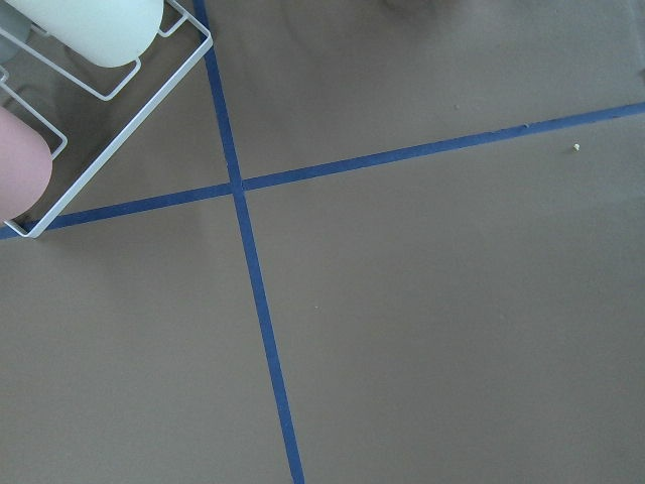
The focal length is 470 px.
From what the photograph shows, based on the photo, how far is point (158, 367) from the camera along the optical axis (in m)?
0.39

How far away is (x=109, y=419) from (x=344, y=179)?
0.921ft

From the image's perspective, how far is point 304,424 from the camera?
0.40 m

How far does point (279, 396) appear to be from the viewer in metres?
0.40

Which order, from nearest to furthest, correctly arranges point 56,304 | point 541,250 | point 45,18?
point 45,18 → point 56,304 → point 541,250

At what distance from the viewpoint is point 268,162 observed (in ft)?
1.33

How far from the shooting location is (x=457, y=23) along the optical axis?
0.43 m

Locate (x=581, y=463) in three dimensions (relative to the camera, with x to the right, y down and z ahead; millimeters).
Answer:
(230, 195, 416)

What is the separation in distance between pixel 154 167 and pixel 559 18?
1.291 ft

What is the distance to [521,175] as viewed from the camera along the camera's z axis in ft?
1.39

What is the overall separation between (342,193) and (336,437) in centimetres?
21.0

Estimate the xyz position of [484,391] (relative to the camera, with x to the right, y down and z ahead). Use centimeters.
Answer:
(14.2, 12.9, 41.2)

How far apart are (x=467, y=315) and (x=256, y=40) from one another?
0.30 meters

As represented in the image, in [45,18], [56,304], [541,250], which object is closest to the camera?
[45,18]

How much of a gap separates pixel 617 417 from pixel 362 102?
0.36 metres

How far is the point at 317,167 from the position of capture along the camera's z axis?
410 mm

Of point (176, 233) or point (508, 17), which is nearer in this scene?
point (176, 233)

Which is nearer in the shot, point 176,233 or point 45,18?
point 45,18

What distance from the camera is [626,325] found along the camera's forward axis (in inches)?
16.76

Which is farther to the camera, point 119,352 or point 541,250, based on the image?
point 541,250

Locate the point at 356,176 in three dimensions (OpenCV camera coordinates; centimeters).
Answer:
(2.9, -6.0, 41.2)

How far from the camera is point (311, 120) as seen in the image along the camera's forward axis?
0.41 metres

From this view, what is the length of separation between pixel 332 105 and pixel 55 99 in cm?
23.3
